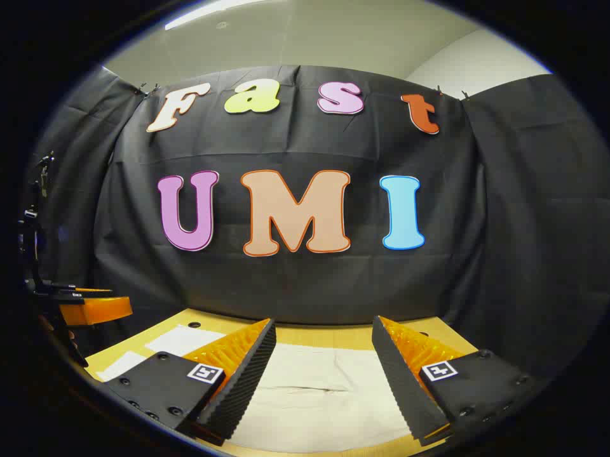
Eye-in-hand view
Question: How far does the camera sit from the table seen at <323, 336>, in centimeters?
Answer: 56.9

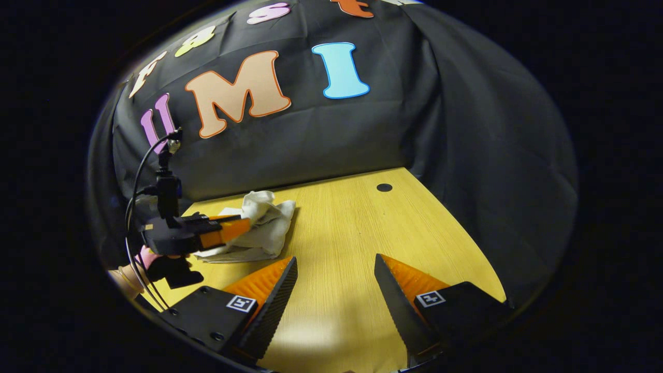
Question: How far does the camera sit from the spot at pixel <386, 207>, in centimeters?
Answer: 43.5

